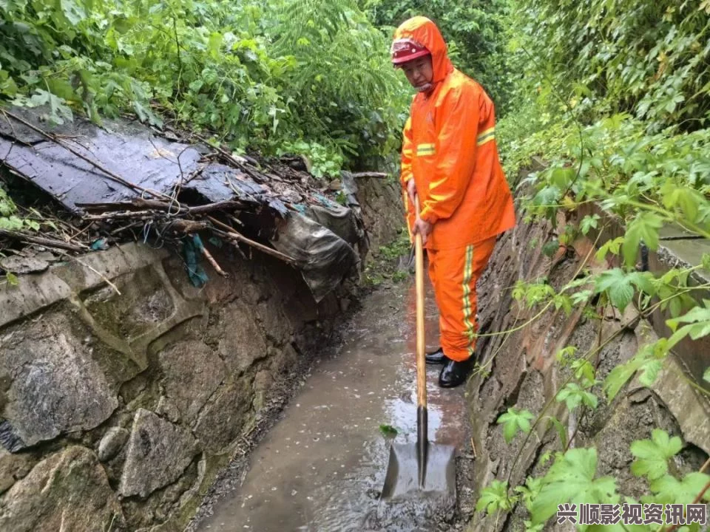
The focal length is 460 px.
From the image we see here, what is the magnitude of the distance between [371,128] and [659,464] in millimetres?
5430

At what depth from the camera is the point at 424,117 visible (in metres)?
3.05

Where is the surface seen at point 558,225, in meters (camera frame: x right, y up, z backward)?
(1.25, 0.25, -2.85)

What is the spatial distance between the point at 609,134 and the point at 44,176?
3059 millimetres

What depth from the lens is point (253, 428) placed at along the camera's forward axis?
10.0 feet

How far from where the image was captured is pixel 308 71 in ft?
15.9

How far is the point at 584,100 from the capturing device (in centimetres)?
363

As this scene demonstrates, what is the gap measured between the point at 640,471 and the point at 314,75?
15.8ft

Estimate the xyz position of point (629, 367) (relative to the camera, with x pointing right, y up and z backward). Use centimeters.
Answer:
(61, -23, -103)

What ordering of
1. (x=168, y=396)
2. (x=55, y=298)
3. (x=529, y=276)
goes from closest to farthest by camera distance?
1. (x=55, y=298)
2. (x=168, y=396)
3. (x=529, y=276)

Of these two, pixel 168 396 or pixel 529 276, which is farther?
pixel 529 276

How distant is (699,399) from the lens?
116cm

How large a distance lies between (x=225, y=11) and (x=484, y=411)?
4952 mm

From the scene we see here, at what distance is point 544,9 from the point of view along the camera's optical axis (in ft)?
15.1

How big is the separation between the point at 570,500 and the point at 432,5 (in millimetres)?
11113

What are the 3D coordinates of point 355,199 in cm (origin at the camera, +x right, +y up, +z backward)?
(0, 69, -482)

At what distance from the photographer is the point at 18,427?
1793 mm

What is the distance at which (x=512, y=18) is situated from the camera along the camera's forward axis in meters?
6.48

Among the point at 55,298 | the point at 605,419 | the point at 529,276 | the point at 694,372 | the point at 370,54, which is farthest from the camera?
the point at 370,54

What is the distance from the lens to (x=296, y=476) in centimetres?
269

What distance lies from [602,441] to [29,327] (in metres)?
2.22

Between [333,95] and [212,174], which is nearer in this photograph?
[212,174]

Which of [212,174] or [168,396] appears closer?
[168,396]
